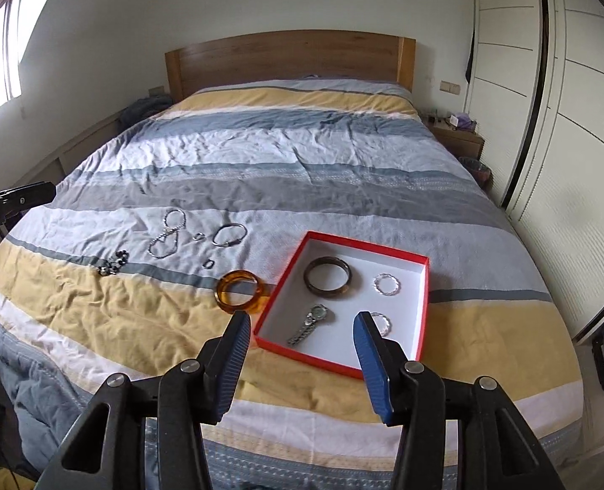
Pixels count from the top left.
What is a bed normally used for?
It is used for sleeping or resting.

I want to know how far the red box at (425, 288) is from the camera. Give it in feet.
1.1

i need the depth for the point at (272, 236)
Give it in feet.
1.6

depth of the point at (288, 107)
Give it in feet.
4.0

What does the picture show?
Two robot grippers reach toward jewelry lying on a striped bed, some of it inside a shallow red-rimmed box.

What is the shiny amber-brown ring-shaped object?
A bangle bracelet

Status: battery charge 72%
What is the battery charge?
The battery charge is 72%.

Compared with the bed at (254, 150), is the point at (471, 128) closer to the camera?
No.

